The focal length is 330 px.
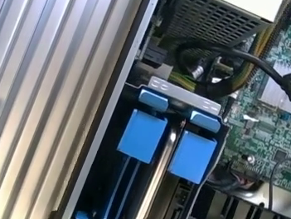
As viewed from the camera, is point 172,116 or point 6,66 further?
point 6,66

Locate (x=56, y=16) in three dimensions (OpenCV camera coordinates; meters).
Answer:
(-0.093, -0.096, 0.339)

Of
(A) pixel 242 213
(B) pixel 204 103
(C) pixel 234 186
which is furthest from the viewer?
(C) pixel 234 186

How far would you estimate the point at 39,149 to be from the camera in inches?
13.17

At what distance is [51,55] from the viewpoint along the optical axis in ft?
1.107

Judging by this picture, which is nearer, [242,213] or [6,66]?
[242,213]

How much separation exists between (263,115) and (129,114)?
194mm

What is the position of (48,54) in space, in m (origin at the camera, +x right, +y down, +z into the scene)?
(-0.101, -0.057, 0.337)

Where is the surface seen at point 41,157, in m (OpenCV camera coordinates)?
(-0.110, 0.051, 0.334)

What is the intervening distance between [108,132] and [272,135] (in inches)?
7.90

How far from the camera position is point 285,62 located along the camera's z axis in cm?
32.9

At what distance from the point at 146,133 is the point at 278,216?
0.145m

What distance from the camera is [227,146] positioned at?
332 millimetres

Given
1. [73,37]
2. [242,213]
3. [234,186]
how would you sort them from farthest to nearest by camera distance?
[73,37] > [234,186] > [242,213]

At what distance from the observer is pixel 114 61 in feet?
1.126

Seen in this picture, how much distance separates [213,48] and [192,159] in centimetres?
9.7

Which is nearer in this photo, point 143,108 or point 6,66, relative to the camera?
point 143,108

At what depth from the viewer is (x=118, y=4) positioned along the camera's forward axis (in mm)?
345

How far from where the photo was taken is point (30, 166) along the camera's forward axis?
1.093 feet

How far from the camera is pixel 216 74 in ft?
1.058

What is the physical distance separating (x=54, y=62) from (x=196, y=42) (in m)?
0.156

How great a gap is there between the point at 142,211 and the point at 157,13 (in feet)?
0.391

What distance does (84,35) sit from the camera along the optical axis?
341 millimetres
